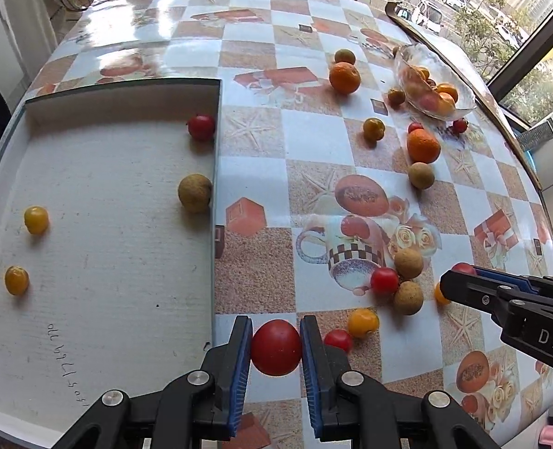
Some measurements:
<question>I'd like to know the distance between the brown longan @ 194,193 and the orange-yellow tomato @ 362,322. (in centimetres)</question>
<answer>14.4</answer>
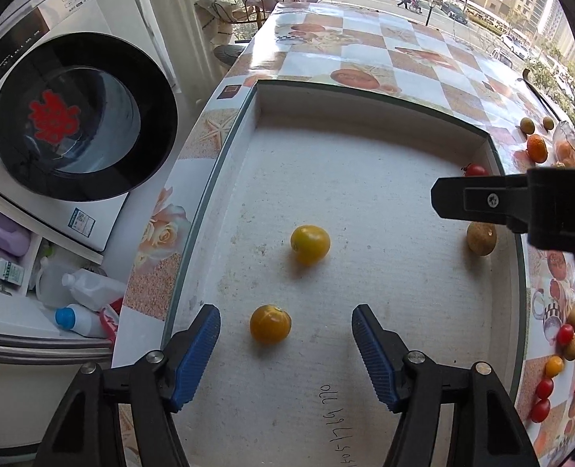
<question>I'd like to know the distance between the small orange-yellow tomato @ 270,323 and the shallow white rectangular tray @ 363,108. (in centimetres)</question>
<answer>17.2</answer>
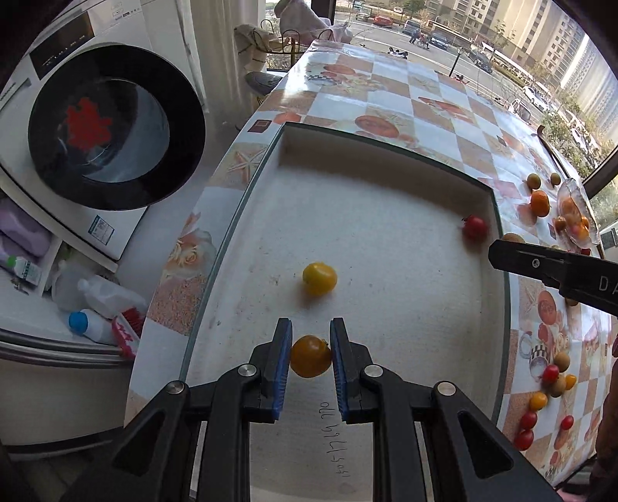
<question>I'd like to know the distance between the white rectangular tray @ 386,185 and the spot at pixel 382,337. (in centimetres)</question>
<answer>13.2</answer>
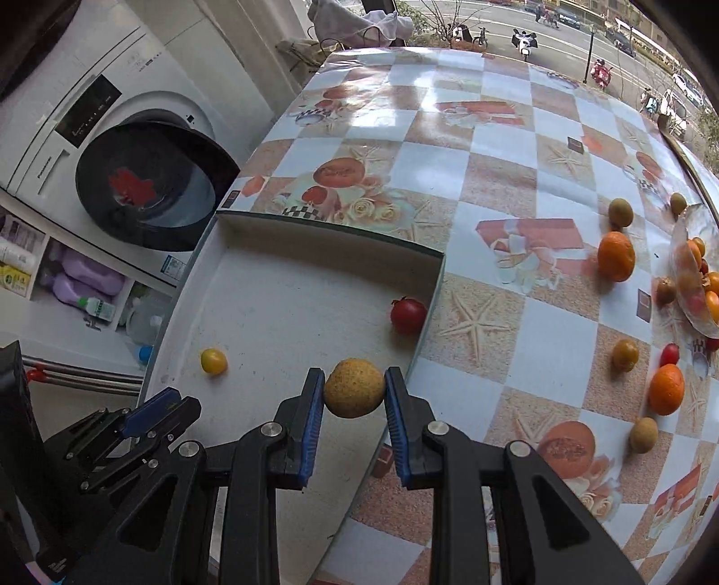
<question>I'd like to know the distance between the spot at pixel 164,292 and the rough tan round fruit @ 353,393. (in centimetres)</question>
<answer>101.0</answer>
